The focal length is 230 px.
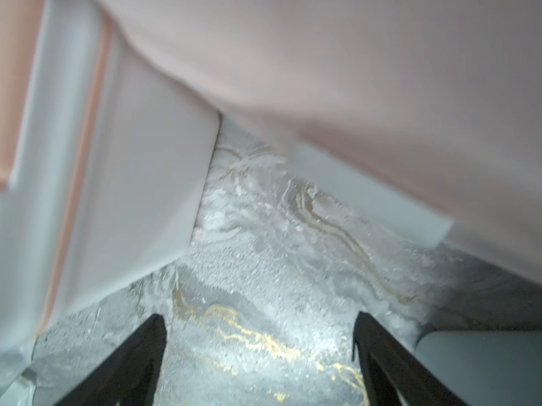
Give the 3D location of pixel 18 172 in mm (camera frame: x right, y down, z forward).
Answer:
(-83, -9, 71)

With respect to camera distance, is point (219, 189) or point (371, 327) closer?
point (371, 327)

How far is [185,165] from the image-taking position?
169mm

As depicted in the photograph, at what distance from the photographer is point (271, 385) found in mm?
209

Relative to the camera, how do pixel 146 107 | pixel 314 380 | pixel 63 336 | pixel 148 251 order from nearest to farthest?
pixel 146 107 < pixel 148 251 < pixel 314 380 < pixel 63 336

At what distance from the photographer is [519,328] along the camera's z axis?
6.89 inches

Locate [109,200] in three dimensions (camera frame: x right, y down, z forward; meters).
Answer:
(-0.078, -0.001, 0.108)

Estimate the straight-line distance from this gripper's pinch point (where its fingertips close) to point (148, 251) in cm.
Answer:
10.2

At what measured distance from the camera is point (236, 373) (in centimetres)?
21.4

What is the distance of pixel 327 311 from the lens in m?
0.199

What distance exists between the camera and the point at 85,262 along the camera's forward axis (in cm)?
10.5

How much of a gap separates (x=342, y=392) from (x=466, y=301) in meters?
0.120

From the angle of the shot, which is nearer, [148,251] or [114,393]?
[114,393]

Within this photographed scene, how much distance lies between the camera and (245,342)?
0.212 meters

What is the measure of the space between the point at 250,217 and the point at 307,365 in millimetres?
131

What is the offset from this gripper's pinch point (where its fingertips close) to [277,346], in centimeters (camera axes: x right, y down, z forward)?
(0.9, 7.1, 11.1)

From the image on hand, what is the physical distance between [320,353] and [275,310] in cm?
5.1

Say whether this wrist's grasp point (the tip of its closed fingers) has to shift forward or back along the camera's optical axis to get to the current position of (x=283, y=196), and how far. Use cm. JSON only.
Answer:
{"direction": "forward", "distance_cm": 10.7}

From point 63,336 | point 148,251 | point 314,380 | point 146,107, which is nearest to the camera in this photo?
point 146,107

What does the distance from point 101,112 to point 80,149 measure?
0.054 ft

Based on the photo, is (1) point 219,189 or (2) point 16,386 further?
(2) point 16,386

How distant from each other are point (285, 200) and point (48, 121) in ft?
0.519

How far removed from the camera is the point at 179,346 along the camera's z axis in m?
0.225

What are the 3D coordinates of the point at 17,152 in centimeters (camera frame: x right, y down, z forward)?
(-8.1, -1.5, 6.9)

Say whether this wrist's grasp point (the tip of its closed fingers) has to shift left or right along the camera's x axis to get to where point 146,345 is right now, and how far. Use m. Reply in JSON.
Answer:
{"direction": "left", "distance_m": 0.041}

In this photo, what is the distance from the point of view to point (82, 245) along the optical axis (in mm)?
101

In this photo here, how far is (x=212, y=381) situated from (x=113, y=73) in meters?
0.246
